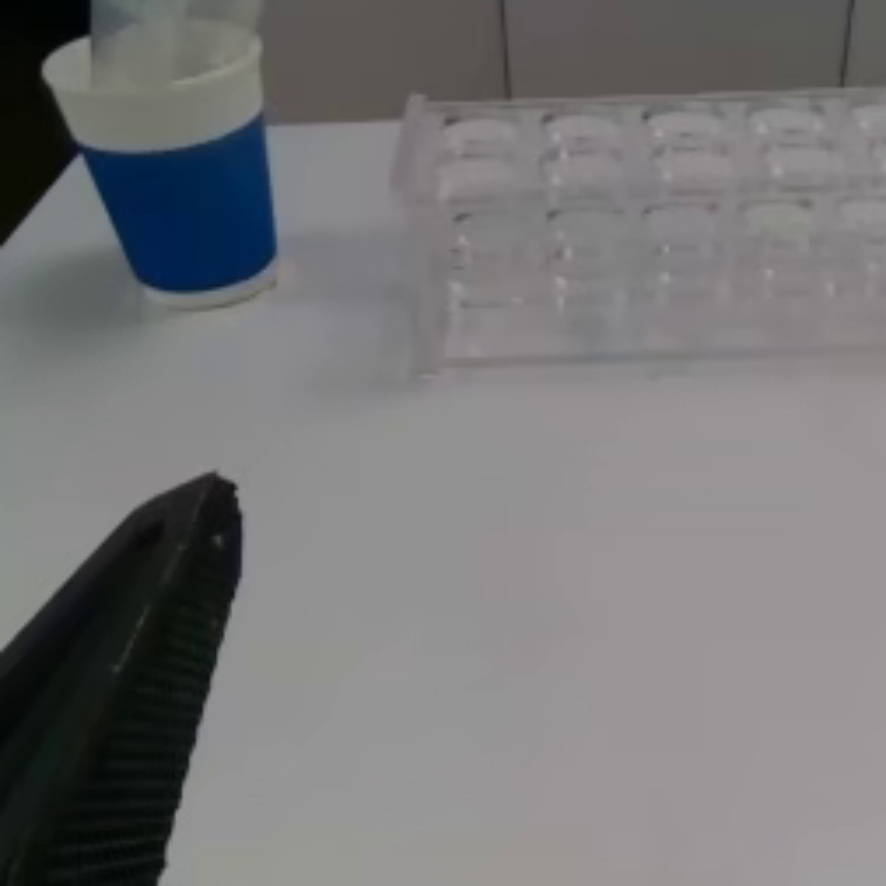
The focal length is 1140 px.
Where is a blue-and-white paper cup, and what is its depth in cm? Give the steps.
Position in the image: (169, 141)
Edge pixels: (94, 177), (268, 163)
Size in pixels = √((268 − 94)² + (177 − 163)²) = 175 px
Physical size ≈ 6.4 cm
Depth = focal length × physical size / size in pixels = 1140 × 6.4 / 175 = 41.7 cm
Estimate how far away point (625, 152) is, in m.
0.39
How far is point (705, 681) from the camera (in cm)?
29.8
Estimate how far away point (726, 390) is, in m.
0.40
